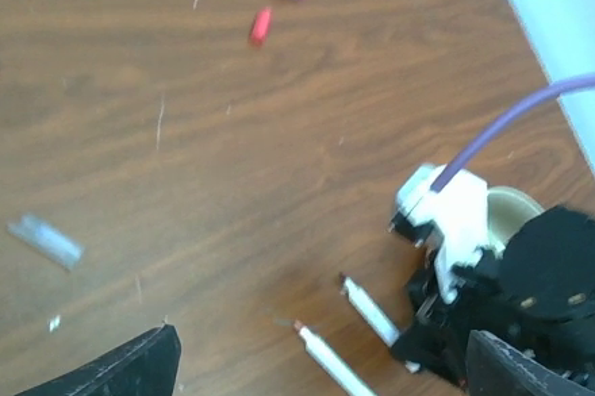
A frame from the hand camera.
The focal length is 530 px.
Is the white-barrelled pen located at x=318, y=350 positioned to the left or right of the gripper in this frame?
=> Left
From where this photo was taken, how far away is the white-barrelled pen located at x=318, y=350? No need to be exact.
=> 16 inches
